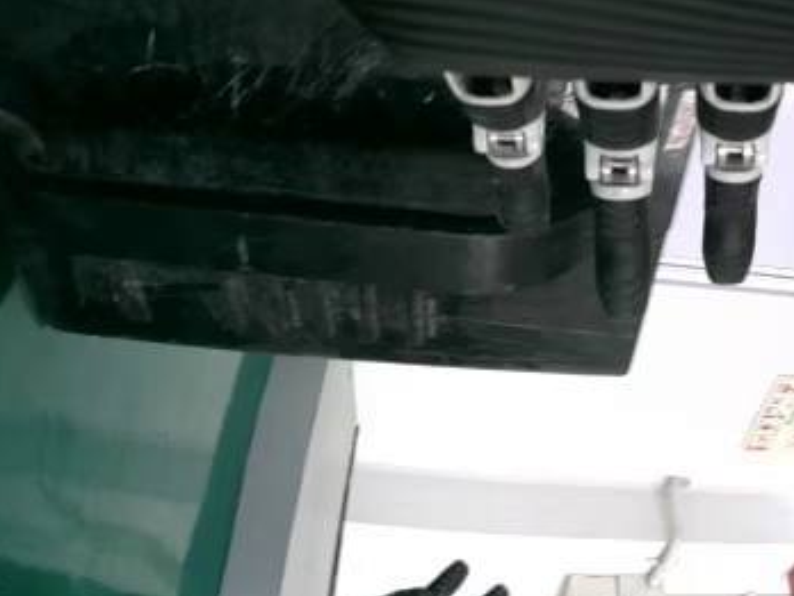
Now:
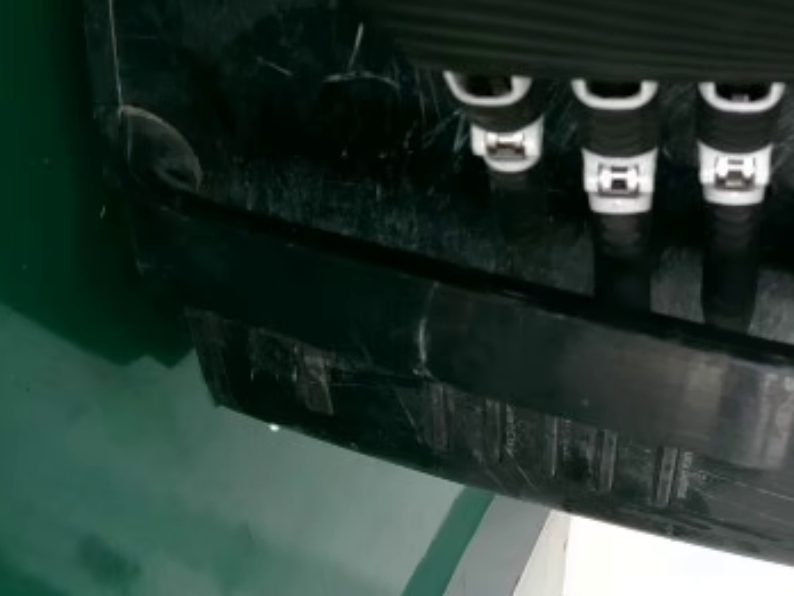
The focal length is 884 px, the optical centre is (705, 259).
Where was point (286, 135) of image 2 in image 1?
[105, 113]
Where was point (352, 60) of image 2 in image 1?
[149, 56]
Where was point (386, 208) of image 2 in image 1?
[189, 151]
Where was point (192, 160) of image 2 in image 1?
[37, 140]
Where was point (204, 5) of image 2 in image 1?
[26, 28]
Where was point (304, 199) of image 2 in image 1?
[126, 156]
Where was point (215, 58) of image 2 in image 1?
[40, 65]
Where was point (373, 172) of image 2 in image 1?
[176, 130]
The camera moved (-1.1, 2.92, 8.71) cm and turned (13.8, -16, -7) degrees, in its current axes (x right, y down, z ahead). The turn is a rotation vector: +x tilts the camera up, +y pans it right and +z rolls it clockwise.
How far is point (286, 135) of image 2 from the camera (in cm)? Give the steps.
Match in image 1: (105, 113)
Lens distortion: too large to triangulate
Depth ≈ 19.9 cm
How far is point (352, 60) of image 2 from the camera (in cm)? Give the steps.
Match in image 1: (149, 56)
Lens distortion: too large to triangulate
Depth ≈ 18.5 cm
